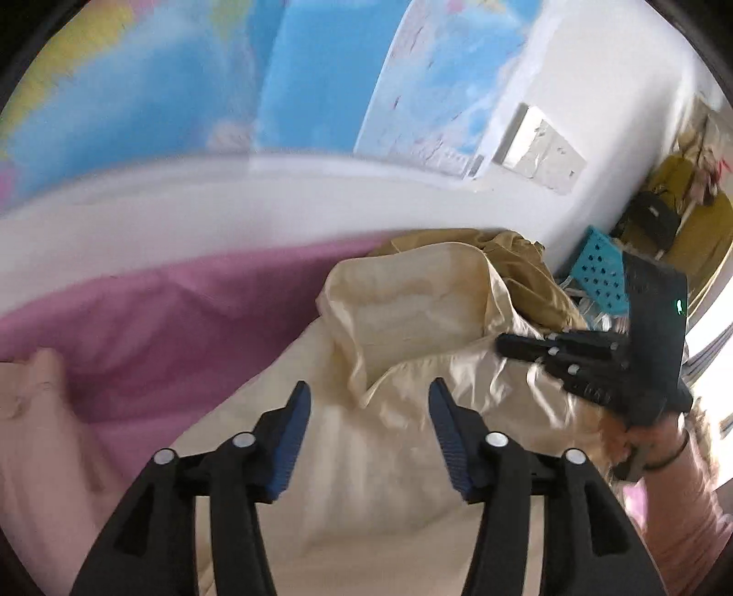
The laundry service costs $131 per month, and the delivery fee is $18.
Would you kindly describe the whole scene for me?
A cream garment lies over a pinkish-purple cloth, with two dark gripper fingers in the foreground. On the right, a person in a pink sleeve holds another black gripper device, near a turquoise basket and some olive-coloured fabric. Behind them is a white wall with a colourful, mostly blue poster and a switch plate.
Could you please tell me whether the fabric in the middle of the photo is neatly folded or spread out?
Spread out and rumpled
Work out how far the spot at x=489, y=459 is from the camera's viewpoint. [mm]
~65mm
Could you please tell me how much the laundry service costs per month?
$131 per month
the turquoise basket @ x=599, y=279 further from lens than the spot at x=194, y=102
Yes
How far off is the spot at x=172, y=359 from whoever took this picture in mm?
~177mm
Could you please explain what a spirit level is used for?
A spirit level is used to check whether a surface is perfectly horizontal or vertical.
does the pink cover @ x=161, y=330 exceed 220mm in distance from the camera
No
